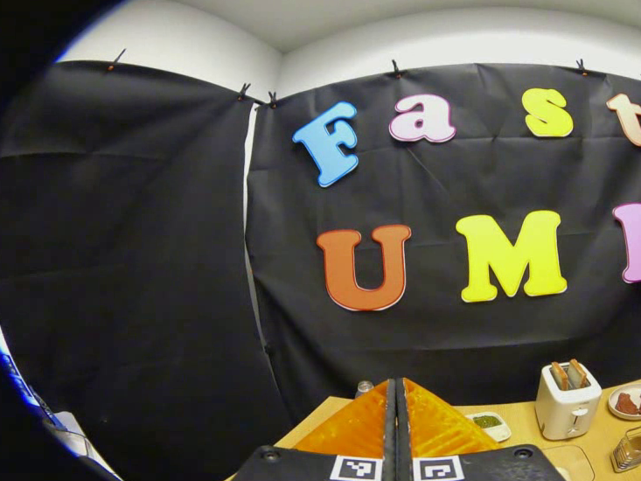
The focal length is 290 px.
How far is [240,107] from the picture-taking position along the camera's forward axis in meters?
1.072

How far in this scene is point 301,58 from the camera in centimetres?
151.1

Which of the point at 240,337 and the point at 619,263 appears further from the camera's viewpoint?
the point at 240,337

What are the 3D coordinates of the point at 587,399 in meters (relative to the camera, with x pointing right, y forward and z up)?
(0.420, 0.230, -0.312)

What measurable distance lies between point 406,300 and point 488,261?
10.79 inches

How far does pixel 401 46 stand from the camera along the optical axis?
102.0 cm

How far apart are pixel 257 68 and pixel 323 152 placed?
1.125 m

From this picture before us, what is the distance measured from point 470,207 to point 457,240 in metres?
0.122

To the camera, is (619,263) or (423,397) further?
(619,263)

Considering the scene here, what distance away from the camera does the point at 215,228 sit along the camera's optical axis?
0.970 metres

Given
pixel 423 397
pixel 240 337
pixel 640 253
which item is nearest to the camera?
pixel 423 397

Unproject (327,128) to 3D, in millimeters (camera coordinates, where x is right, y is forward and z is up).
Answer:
(1, 1012, 490)

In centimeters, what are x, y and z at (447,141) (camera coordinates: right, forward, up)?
(39.6, 80.8, 38.6)

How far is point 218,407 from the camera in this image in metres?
0.791

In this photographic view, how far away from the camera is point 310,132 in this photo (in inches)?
40.36

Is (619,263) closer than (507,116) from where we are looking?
Yes

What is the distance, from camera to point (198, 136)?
36.44 inches

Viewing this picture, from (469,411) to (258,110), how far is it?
1501 millimetres

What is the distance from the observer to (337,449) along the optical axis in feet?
0.238

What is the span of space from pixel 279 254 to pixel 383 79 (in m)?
0.878

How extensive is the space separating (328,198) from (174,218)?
1.777 ft

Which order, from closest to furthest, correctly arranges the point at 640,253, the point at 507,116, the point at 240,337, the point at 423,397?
the point at 423,397 < the point at 640,253 < the point at 507,116 < the point at 240,337

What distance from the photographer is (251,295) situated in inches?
41.99
